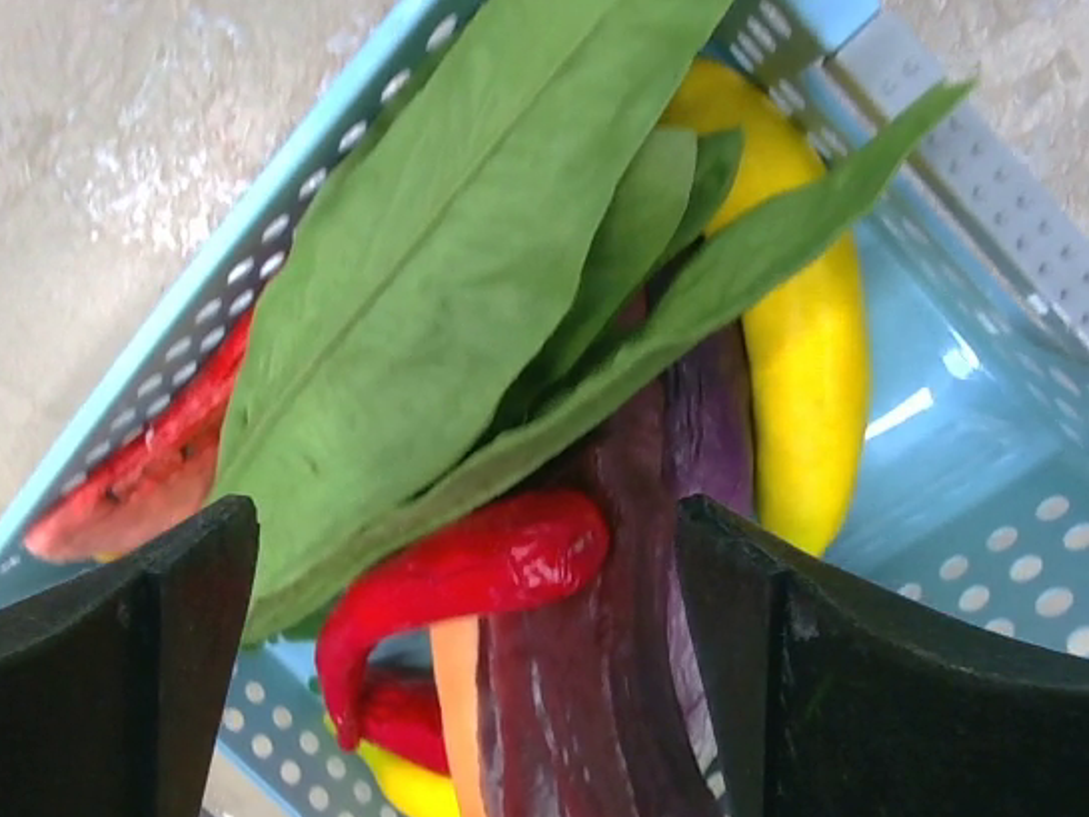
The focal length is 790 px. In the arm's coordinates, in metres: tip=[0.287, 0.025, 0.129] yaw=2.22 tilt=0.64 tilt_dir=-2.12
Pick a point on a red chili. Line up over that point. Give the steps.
Red chili: at (526, 550)
Where the gripper would land: (483, 486)
Gap right in the image: about 0.007 m
Gap up in the image: about -0.019 m
Image right, in the arm's axes = (cos(yaw), sin(yaw)) = (cos(2.22), sin(2.22)) = (-0.605, 0.797)
Image up, in the arm's axes = (-sin(yaw), cos(yaw)) = (-0.797, -0.605)
Move = gap right * image right + gap up * image up = 0.007 * (-0.605, 0.797) + (-0.019) * (-0.797, -0.605) = (0.011, 0.017) m
Goal = tip + move = (0.287, 0.025) + (0.011, 0.017) = (0.298, 0.042) m
Distance to move = sqrt(0.011^2 + 0.017^2) = 0.02025 m
Lined up before the move (within 0.02 m)? 0.02025 >= 0.02, so no
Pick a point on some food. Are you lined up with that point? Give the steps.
Food: at (806, 330)
Where the gripper would land: (483, 486)
Gap right in the image: about 0.067 m
Gap up in the image: about 0.024 m
Image right, in the arm's axes = (cos(yaw), sin(yaw)) = (cos(2.22), sin(2.22)) = (-0.605, 0.797)
Image up, in the arm's axes = (-sin(yaw), cos(yaw)) = (-0.797, -0.605)
Move = gap right * image right + gap up * image up = 0.067 * (-0.605, 0.797) + 0.024 * (-0.797, -0.605) = (-0.060, 0.039) m
Goal = tip + move = (0.287, 0.025) + (-0.060, 0.039) = (0.227, 0.064) m
Distance to move = sqrt((-0.060)^2 + 0.039^2) = 0.072 m
Lined up (within 0.02 m)? 0.072 >= 0.02, so no
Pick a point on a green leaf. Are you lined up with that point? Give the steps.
Green leaf: at (788, 230)
Where the gripper would land: (483, 486)
Gap right in the image: about 0.053 m
Gap up in the image: about 0.052 m
Image right, in the arm's axes = (cos(yaw), sin(yaw)) = (cos(2.22), sin(2.22)) = (-0.605, 0.797)
Image up, in the arm's axes = (-sin(yaw), cos(yaw)) = (-0.797, -0.605)
Move = gap right * image right + gap up * image up = 0.053 * (-0.605, 0.797) + 0.052 * (-0.797, -0.605) = (-0.074, 0.011) m
Goal = tip + move = (0.287, 0.025) + (-0.074, 0.011) = (0.213, 0.036) m
Distance to move = sqrt((-0.074)^2 + 0.011^2) = 0.075 m
Lined up (within 0.02 m)? 0.075 >= 0.02, so no
